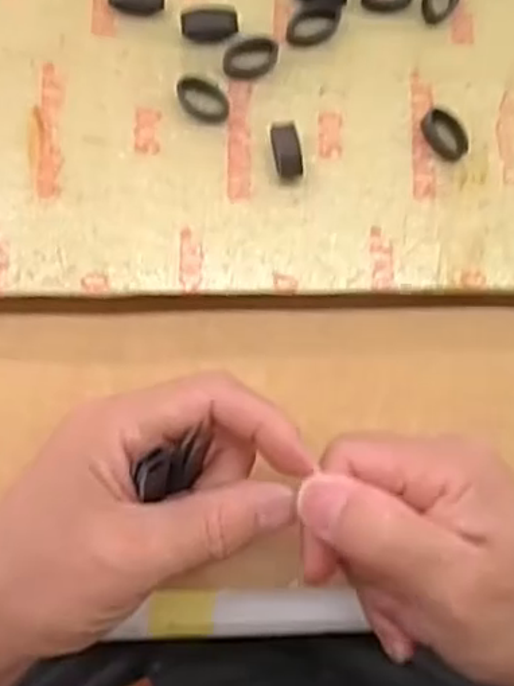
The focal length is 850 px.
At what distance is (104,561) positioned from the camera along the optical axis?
0.867ft

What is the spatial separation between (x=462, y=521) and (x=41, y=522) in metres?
0.131

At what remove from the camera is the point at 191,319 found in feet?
1.119

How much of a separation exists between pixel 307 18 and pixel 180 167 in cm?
7.8

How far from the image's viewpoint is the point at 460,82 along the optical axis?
13.25 inches

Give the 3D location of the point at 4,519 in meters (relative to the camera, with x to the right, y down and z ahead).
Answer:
(-0.079, 0.055, 0.276)

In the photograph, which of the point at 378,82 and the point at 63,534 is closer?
the point at 63,534

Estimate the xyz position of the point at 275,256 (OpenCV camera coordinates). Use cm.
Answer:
(0.7, -3.4, 32.6)

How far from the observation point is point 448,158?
1.090 ft

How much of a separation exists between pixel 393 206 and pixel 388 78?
0.174 feet

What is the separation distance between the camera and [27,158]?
326 millimetres

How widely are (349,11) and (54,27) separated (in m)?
0.118

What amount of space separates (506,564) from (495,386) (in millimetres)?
98

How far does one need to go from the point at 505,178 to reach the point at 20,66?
0.197 meters

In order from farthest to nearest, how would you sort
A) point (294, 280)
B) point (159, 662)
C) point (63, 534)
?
1. point (159, 662)
2. point (294, 280)
3. point (63, 534)

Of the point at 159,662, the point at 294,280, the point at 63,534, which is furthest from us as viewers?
the point at 159,662

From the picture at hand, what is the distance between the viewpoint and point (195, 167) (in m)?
0.328

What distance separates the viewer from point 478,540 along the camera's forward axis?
0.268 meters

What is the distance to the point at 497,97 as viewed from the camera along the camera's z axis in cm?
33.7

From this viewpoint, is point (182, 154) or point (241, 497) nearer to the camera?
point (241, 497)

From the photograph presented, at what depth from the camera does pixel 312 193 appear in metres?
0.329

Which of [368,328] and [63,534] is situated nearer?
[63,534]

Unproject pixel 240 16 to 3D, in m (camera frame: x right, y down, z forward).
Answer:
(-0.007, -0.129, 0.328)
